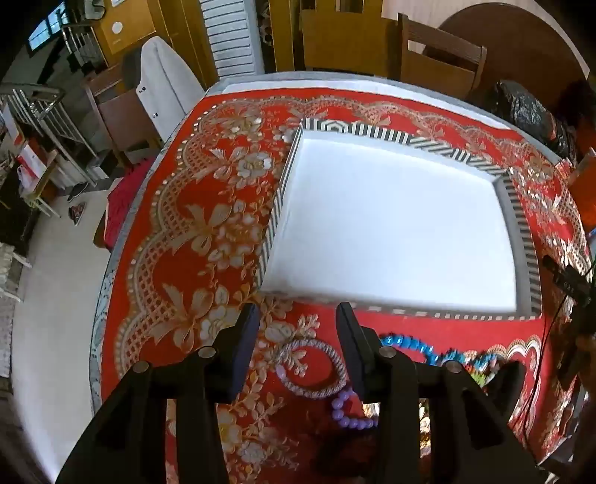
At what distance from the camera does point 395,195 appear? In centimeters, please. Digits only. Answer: 23.3
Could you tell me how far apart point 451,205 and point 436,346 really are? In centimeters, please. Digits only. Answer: 16.2
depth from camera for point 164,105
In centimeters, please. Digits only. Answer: 57.8
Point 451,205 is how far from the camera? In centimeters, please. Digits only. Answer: 22.6
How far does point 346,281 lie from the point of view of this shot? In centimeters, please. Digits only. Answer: 20.2
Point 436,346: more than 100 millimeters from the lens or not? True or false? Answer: True.
